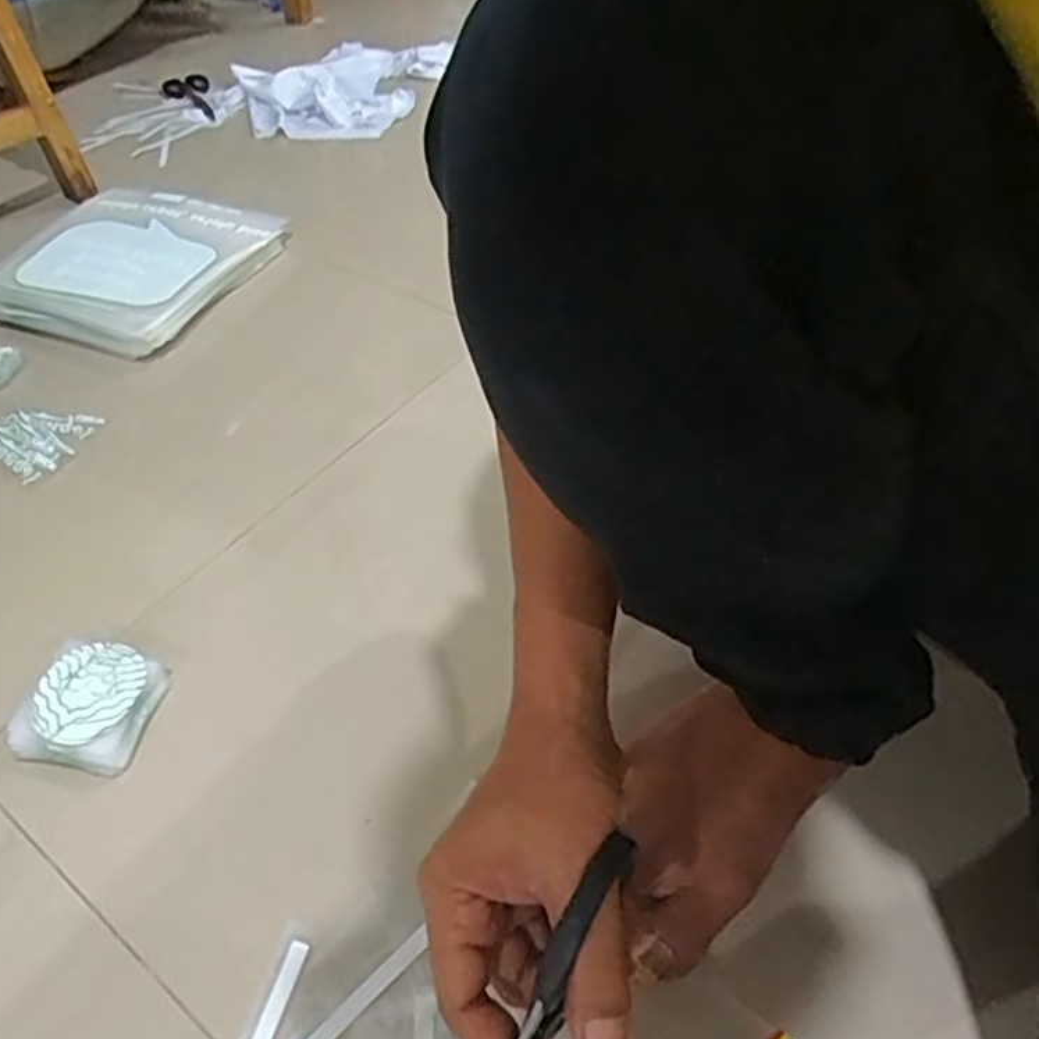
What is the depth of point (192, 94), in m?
1.39
